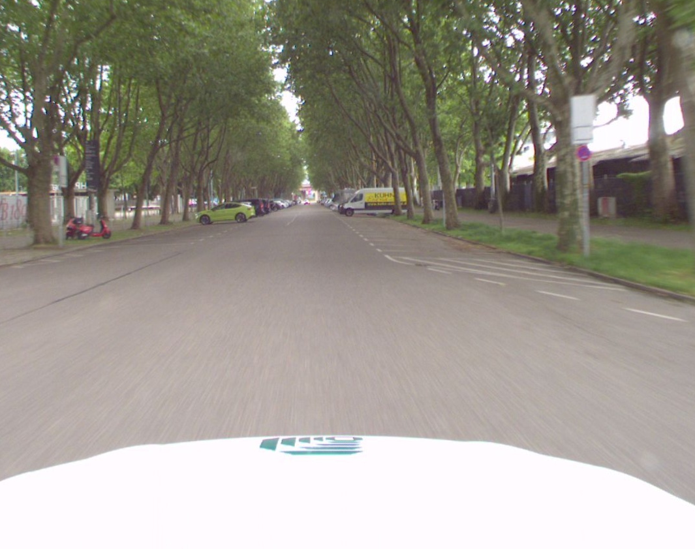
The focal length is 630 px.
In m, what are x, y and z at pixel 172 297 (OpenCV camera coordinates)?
(-2.92, 0.35, 10.33)

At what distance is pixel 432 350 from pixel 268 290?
4.93m

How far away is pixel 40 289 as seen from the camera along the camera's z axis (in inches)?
475

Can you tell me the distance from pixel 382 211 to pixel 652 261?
45.2 metres

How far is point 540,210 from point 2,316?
3596 cm

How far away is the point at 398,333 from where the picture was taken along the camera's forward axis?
7517mm

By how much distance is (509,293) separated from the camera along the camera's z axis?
11.0 metres

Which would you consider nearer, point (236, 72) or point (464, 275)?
point (464, 275)

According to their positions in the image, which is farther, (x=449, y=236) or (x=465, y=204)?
(x=465, y=204)

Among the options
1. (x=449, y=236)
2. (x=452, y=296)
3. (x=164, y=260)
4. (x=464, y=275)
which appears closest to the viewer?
(x=452, y=296)

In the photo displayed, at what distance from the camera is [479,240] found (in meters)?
25.7

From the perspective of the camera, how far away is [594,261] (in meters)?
15.6

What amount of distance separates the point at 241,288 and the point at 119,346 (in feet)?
14.8

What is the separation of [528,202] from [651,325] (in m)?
39.8

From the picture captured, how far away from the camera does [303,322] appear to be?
26.3ft

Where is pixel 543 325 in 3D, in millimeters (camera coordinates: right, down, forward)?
(2324, 577, 7992)

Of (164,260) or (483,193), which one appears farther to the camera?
(483,193)

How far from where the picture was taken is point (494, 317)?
8.51 m

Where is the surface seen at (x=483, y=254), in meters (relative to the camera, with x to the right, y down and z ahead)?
(4.09, -0.66, 19.94)

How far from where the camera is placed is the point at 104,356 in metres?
6.31

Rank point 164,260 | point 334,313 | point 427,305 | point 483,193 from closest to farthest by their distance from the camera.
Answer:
point 334,313 < point 427,305 < point 164,260 < point 483,193

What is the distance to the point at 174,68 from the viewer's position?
34935 mm

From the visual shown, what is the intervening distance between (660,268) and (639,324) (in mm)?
5481
